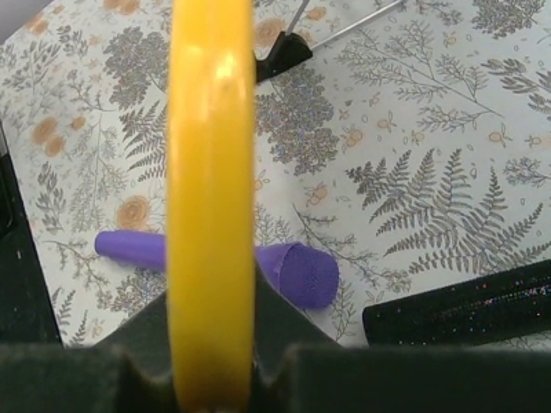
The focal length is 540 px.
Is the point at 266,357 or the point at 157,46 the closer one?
the point at 266,357

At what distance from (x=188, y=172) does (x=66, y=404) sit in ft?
0.107

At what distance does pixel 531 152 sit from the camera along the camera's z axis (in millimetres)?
405

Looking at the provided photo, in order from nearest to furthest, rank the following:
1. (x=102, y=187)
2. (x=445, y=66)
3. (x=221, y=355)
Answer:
(x=221, y=355) < (x=445, y=66) < (x=102, y=187)

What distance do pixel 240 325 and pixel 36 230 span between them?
0.567m

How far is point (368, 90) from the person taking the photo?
19.11 inches

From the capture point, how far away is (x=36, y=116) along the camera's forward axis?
2.196ft

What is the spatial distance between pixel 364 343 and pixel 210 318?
343 mm

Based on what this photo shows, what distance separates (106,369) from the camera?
0.036 m

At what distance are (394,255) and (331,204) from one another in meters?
0.069

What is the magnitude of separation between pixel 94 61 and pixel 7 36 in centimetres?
27.6

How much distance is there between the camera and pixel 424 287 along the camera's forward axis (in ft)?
1.279

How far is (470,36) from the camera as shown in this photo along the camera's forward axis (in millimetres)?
471

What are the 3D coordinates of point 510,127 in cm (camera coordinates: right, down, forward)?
(17.6, -6.0, 42.0)

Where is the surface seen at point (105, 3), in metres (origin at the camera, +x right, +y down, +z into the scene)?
(-0.239, -0.285, 0.730)

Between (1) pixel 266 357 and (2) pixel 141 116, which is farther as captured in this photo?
(2) pixel 141 116

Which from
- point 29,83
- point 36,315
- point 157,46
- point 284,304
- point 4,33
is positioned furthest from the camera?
point 4,33

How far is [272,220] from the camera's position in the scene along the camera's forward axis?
1.517 ft

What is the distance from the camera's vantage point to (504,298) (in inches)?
13.13

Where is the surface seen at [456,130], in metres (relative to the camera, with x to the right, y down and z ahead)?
(0.141, -0.060, 0.435)

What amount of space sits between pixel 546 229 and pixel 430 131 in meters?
0.115

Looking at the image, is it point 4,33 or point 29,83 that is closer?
point 29,83

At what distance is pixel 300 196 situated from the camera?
1.519ft
